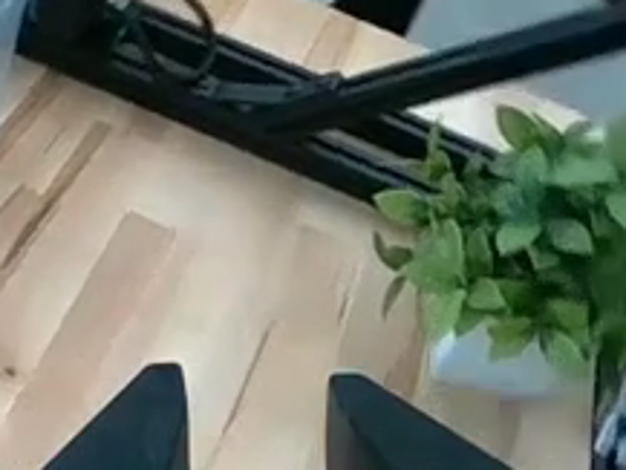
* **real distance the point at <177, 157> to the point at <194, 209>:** 1.6 inches.
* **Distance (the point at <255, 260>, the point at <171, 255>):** 1.9 inches.
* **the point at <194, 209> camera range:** 20.7 inches.
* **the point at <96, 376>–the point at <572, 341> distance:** 8.4 inches.
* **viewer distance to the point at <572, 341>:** 16.5 inches.
